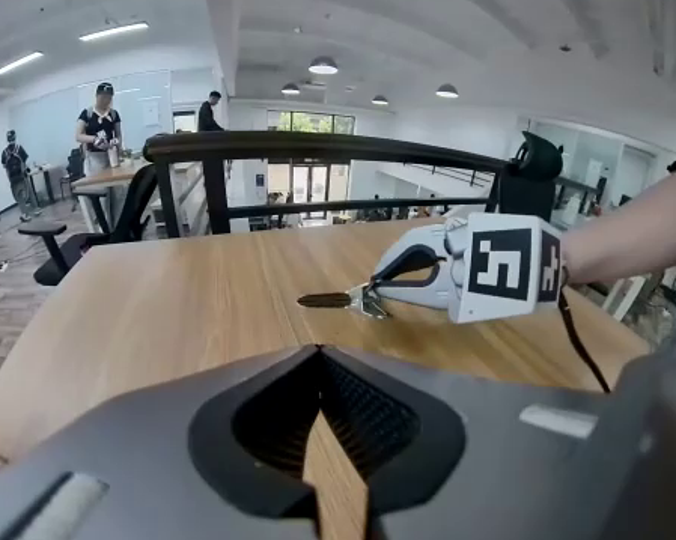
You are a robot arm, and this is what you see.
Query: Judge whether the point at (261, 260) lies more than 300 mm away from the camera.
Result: Yes.
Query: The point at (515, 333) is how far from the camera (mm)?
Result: 363 mm.
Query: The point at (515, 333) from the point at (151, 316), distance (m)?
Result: 0.628 m.
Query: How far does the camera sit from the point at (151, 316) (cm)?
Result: 30.3 cm.
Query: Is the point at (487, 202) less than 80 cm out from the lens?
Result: No.
